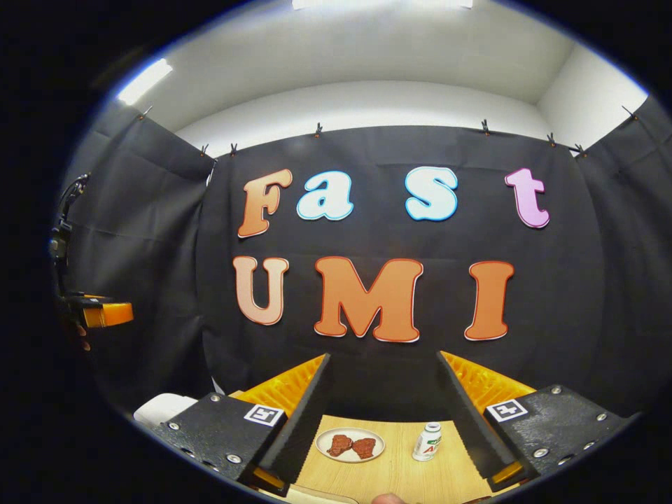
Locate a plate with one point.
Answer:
(350,444)

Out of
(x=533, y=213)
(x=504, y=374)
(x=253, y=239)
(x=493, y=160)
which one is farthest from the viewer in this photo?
(x=253, y=239)

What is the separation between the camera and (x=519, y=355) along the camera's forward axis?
50.1cm

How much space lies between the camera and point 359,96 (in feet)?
3.824

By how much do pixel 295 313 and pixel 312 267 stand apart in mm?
209

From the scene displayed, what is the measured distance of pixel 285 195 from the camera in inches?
36.40

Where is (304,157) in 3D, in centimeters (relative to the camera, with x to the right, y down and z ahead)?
(-16.3, -48.4, 94.1)

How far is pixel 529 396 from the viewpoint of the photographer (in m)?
0.047

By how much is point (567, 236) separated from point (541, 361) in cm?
56.1

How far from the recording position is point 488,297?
58.5 cm

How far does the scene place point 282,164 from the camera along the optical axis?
979 millimetres

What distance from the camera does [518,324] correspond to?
20.82 inches

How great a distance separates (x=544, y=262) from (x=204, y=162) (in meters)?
1.821

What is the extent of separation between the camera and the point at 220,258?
1.053 metres

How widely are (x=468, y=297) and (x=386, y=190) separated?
1.680ft

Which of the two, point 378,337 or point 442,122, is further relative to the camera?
point 442,122

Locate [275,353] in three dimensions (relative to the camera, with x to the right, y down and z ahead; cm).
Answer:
(-27.6, 47.8, 83.8)

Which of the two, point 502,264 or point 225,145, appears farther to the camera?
point 225,145

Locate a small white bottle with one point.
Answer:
(428, 442)
